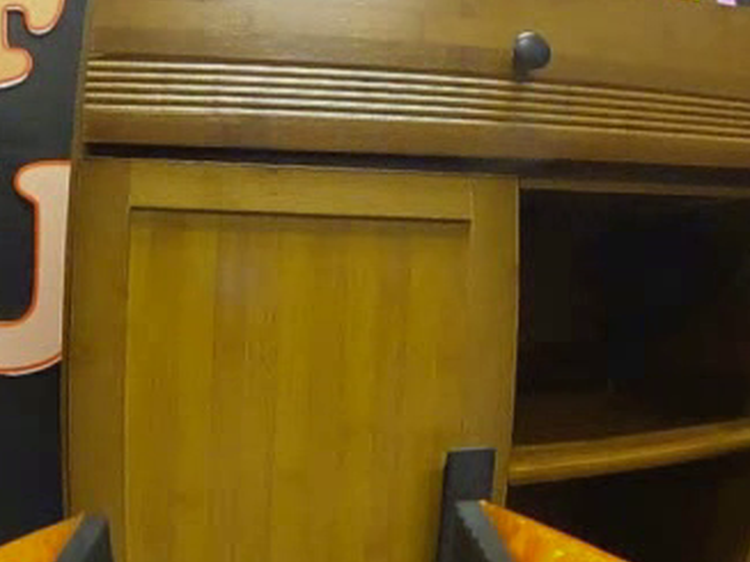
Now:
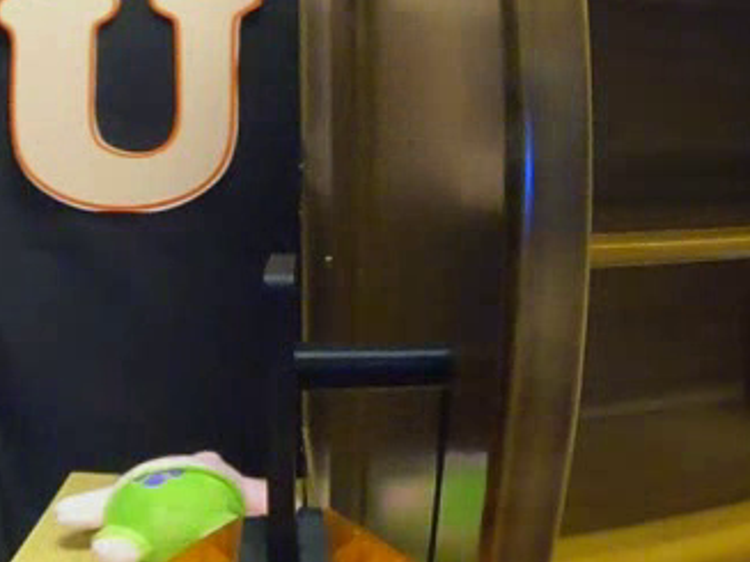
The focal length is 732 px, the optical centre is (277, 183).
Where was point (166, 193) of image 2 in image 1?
[23, 360]
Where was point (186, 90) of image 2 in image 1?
[44, 269]
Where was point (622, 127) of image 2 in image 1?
hidden
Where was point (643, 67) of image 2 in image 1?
hidden
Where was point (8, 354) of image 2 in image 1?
out of view
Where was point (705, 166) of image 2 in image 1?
[527, 354]
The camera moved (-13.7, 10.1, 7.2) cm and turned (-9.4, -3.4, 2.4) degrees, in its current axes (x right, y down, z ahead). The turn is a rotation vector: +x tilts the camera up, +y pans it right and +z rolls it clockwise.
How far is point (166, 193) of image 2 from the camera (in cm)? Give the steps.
Match in image 1: (23, 360)
Lens distortion: too large to triangulate
Depth by eye ~ 89.2 cm
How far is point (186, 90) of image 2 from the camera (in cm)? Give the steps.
Match in image 1: (44, 269)
Lens distortion: too large to triangulate
Depth by eye ~ 88.1 cm
